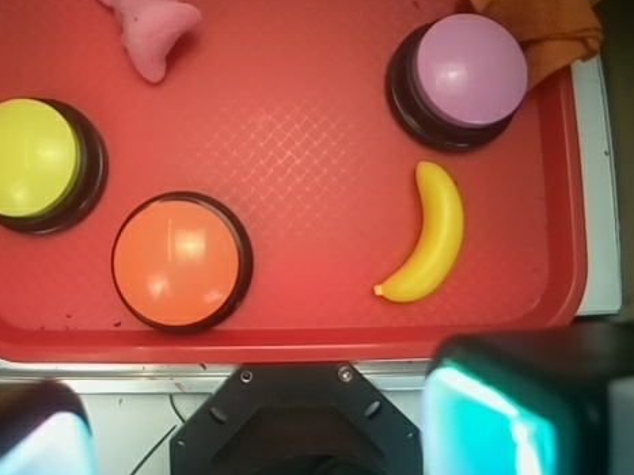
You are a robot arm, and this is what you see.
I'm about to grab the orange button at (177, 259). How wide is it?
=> approximately 3.2 inches
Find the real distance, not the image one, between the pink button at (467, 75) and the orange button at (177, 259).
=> approximately 8.0 inches
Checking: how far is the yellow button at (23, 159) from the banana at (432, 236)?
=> approximately 9.8 inches
